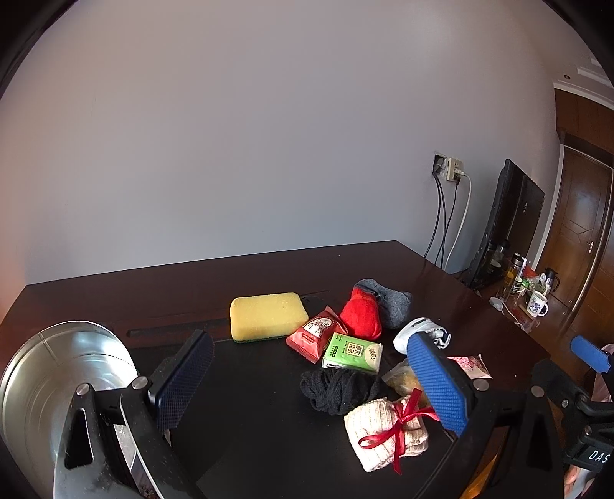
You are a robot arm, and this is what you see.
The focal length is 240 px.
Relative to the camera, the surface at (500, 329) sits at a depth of 34 cm.
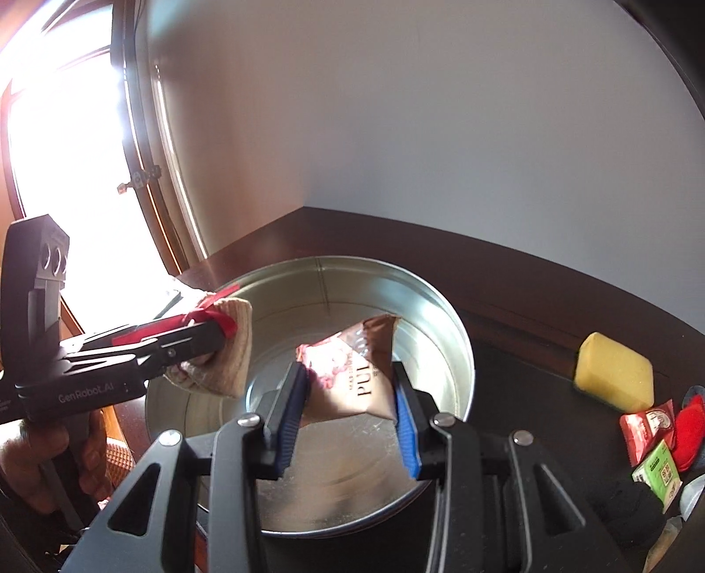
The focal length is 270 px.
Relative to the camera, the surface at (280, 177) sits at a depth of 65 cm.
